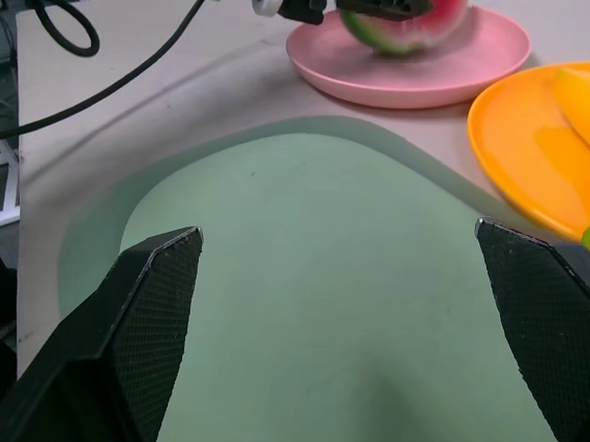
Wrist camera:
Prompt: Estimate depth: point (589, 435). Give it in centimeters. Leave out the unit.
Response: 6.3

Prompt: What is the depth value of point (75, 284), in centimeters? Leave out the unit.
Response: 19.6

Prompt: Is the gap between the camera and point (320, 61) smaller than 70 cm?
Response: yes

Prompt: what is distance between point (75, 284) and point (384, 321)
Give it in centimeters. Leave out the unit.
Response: 14.5

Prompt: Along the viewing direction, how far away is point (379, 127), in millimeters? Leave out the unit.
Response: 275

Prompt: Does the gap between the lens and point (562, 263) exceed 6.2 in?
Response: no

